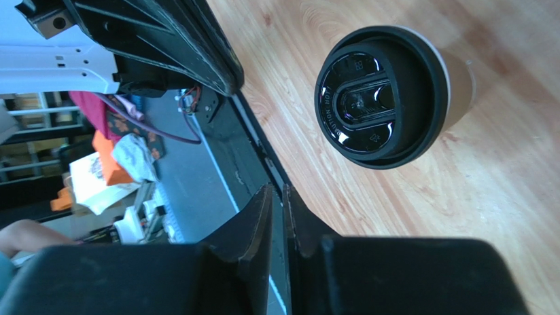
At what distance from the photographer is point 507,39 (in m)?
0.20

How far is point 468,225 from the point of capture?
24.9cm

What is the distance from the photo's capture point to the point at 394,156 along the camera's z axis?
178mm

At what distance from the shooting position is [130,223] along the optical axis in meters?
1.04

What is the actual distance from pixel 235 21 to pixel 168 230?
0.67m

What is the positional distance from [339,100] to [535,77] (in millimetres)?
136

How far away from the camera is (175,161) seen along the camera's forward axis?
724mm

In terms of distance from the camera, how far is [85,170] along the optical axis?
138.9 cm

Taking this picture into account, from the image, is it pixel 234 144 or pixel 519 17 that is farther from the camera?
pixel 234 144

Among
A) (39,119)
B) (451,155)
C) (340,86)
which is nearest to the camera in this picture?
(340,86)

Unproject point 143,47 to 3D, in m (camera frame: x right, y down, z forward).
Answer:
(-0.073, -0.059, 0.155)

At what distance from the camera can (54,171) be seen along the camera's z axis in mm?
3896

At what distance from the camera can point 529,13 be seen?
0.19 meters

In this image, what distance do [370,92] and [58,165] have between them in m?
4.84

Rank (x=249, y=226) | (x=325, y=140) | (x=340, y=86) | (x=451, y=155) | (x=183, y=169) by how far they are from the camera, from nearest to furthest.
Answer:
1. (x=249, y=226)
2. (x=340, y=86)
3. (x=451, y=155)
4. (x=325, y=140)
5. (x=183, y=169)

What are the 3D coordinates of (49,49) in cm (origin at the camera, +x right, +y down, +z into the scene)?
(-31.6, -14.9, 39.4)

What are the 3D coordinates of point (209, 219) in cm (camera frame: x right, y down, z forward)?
(-15.2, 13.4, 63.3)

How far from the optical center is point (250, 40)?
1.381 ft

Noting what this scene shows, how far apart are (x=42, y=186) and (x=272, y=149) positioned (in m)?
4.64

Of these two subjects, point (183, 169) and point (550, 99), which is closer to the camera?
point (550, 99)

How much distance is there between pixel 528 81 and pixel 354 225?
21.2cm

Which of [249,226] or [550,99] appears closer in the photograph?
[249,226]

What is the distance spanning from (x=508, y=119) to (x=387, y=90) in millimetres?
119
